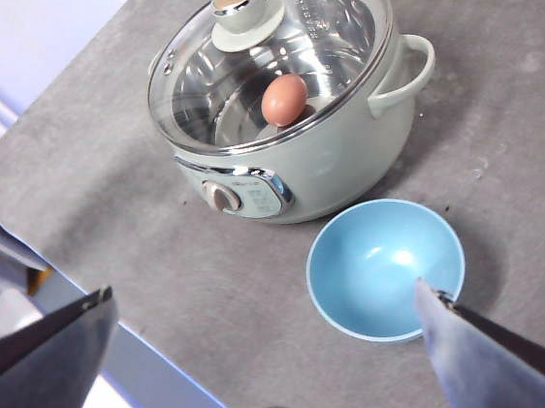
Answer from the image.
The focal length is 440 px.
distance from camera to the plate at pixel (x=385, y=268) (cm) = 38.1
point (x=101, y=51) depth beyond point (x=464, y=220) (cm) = 42.1
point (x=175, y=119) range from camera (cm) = 42.0
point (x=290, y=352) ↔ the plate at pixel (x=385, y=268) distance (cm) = 11.2
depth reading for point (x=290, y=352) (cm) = 38.6
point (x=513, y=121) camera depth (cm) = 42.3
